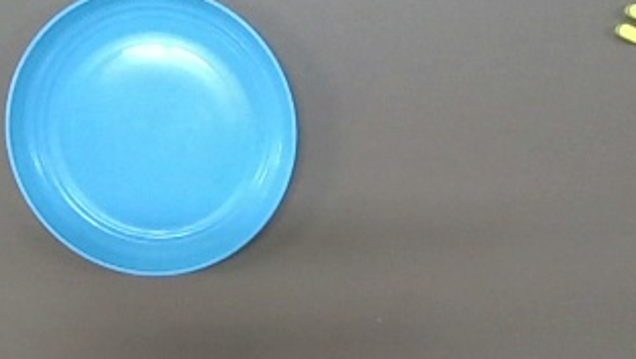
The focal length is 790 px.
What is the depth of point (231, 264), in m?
0.577
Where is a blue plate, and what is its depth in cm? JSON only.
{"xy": [147, 111], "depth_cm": 54.6}
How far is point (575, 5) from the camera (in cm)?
53.4
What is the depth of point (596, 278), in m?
0.576
